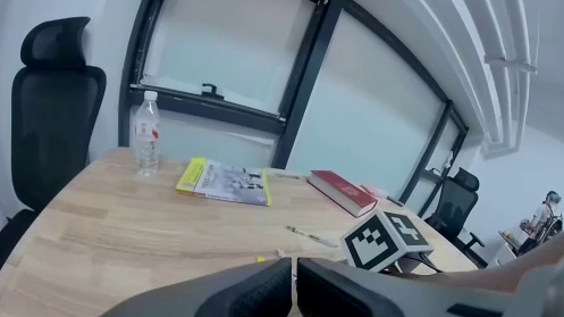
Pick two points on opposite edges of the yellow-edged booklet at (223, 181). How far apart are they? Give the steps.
True size ≈ 26.5 cm
Edge pixels: (183, 173), (268, 190)
Apparent size = √((268 - 183)² + (190 - 173)²) = 87 px
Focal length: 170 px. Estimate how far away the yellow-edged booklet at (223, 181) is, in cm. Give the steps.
Distance = focal length × true size / apparent size = 170 × 26.5 / 87 = 51.8 cm
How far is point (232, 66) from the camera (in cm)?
80.8
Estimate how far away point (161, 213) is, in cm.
31.9
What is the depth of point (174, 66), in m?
0.701
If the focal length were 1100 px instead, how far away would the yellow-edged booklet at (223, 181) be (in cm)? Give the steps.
Distance = focal length × true size / apparent size = 1100 × 26.5 / 87 = 335.1 cm
